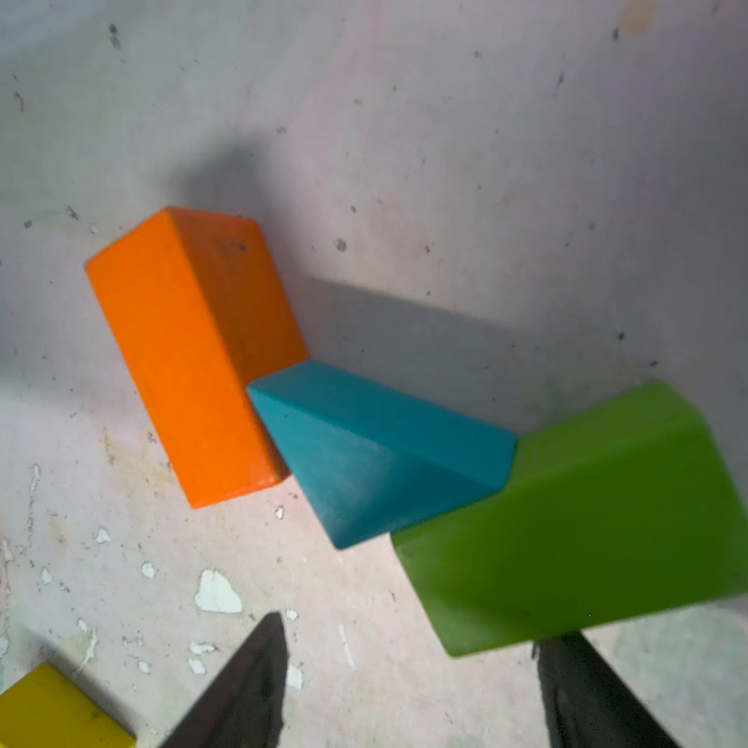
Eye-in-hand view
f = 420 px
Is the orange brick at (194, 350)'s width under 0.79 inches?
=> Nope
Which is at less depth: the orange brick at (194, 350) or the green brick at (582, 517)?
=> The green brick
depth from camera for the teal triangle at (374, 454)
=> ~8.7 centimetres
